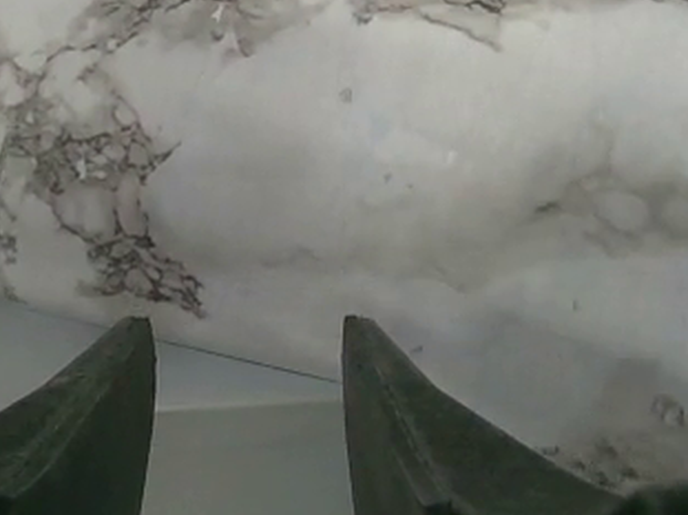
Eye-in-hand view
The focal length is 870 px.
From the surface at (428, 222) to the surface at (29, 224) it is 19.5 cm.
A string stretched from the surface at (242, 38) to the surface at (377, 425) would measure 19.0 cm.
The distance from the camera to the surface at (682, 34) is 17.8 cm.
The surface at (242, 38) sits 26.5 cm from the camera.
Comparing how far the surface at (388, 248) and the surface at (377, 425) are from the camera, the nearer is the surface at (377, 425).
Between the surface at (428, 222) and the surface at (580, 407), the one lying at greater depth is the surface at (428, 222).
